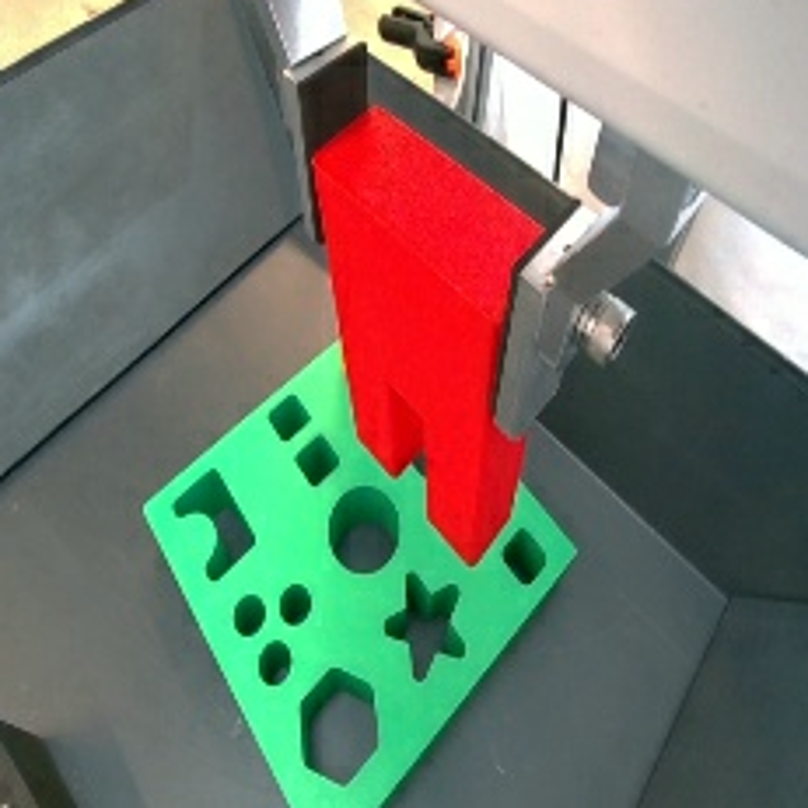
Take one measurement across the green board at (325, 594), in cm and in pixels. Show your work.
Actual size ≈ 24.1 cm
Endpoints: (175, 478), (460, 699)
Size in the image = √((460 − 175)² + (699 − 478)²) = 361 px
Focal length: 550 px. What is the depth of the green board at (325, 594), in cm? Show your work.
Depth = focal length × actual size / size in the image = 550 × 24.1 / 361 = 36.7 cm
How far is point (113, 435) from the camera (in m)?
0.49
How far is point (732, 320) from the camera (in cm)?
35.1
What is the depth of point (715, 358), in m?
0.37
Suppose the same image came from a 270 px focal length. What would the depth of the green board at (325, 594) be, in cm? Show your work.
Depth = focal length × actual size / size in the image = 270 × 24.1 / 361 = 18.0 cm
